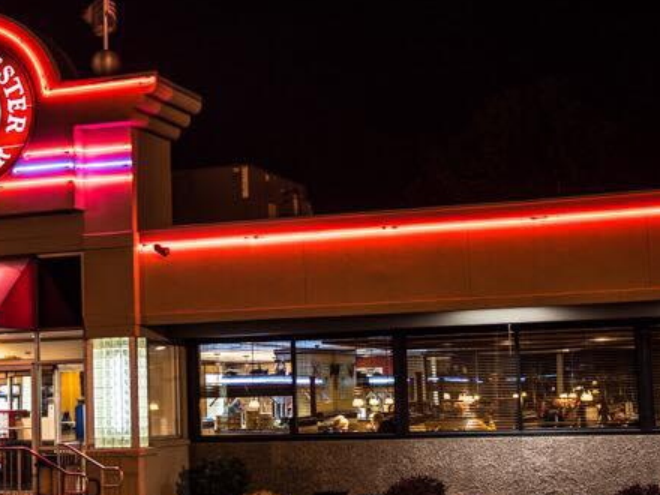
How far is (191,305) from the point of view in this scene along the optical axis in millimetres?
22566

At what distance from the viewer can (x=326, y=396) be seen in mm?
23161

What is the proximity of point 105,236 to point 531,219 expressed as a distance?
7.23 metres

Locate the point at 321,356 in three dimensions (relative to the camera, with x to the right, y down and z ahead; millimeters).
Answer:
(-149, 1914, 23195)

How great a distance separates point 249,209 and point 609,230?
7732 mm

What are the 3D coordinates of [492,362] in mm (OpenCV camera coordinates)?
(2730, 1940, 22532)

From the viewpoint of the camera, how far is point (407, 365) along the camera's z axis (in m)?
22.8

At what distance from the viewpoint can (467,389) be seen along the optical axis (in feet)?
74.1

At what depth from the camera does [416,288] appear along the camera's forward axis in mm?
21730

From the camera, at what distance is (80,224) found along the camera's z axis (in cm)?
2291

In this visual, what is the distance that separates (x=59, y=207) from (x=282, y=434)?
18.3ft

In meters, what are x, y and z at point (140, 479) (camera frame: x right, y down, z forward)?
(-3.13, 3.84, 21.51)

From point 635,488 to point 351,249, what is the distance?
6.00 meters

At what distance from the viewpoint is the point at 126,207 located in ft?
74.3

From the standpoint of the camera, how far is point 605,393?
22.1 m

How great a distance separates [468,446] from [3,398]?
8.32 meters

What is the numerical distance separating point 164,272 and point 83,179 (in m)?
2.18

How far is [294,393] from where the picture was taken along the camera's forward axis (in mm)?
23155
